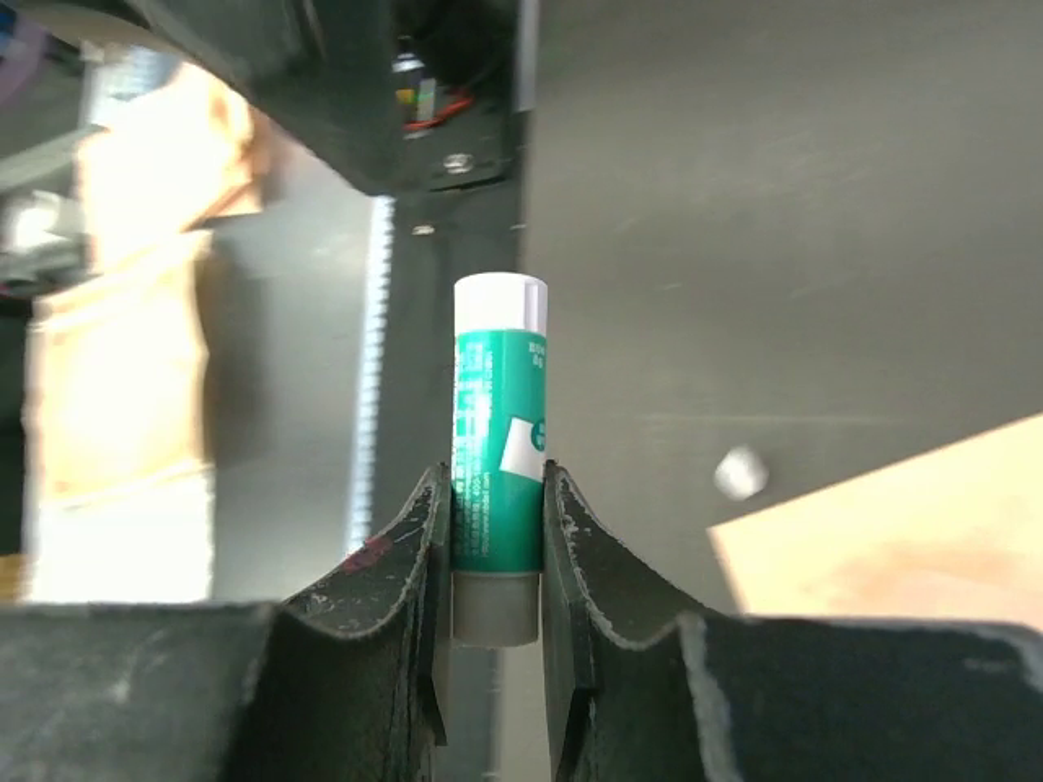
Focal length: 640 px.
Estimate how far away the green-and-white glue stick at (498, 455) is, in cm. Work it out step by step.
Physical span ≈ 7.2 cm
Endpoints: (496, 647), (500, 272)
Apparent span = √((500 - 496)² + (647 - 272)²) = 375 px
Depth = focal length · physical span / apparent span = 640 · 7.2 / 375 = 12.3 cm
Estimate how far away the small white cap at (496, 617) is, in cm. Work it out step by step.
Physical span ≈ 1.4 cm
Endpoints: (496, 574), (496, 647)
Apparent span = 647 - 574 = 73 px
Depth = focal length · physical span / apparent span = 640 · 1.4 / 73 = 12.3 cm
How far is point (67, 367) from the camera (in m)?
0.629
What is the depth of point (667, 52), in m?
0.389
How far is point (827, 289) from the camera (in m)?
0.329
